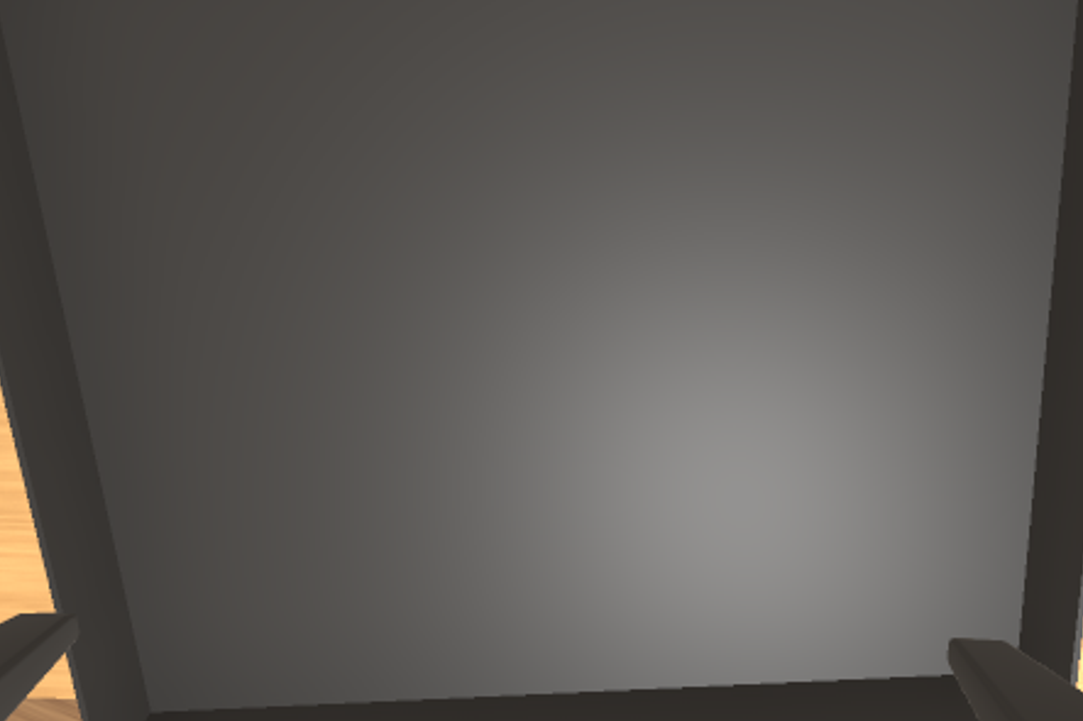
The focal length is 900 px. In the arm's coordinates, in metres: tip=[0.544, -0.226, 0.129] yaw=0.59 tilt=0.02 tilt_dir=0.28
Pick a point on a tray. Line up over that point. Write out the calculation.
Tray: at (551, 304)
Spot straight below the gripper: (555, 309)
Offset right in the image: about -0.002 m
Offset up in the image: about 0.001 m
Image right, in the arm's axes = (cos(yaw), sin(yaw)) = (cos(0.59), sin(0.59)) = (0.831, 0.556)
Image up, in the arm's axes = (-sin(yaw), cos(yaw)) = (-0.556, 0.831)
Move = offset right * image right + offset up * image up = -0.002 * (0.831, 0.556) + 0.001 * (-0.556, 0.831) = (-0.002, 0.000) m
Goal = tip + move = (0.544, -0.226) + (-0.002, 0.000) = (0.542, -0.226) m
Length of the move = sqrt((-0.002)^2 + 0.000^2) = 0.002 m
Lined up before the move (within 0.02 m)? 0.002 < 0.02, so yes
